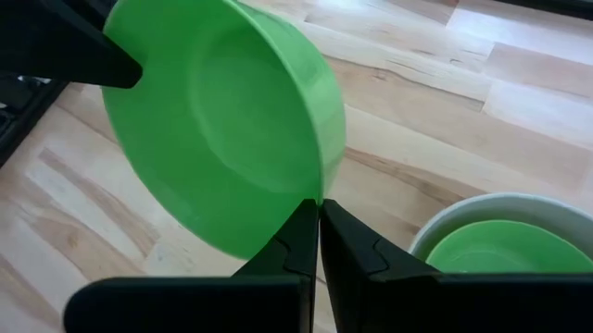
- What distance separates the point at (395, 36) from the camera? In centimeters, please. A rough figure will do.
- Looks like 35cm.
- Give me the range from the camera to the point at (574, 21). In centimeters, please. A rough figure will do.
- It's 31cm away.
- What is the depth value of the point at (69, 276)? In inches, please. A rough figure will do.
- Somewhere near 13in.
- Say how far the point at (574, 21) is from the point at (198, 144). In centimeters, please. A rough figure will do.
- Around 39cm.
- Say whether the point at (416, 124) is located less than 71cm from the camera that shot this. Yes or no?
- yes
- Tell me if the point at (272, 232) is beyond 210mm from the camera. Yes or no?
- no
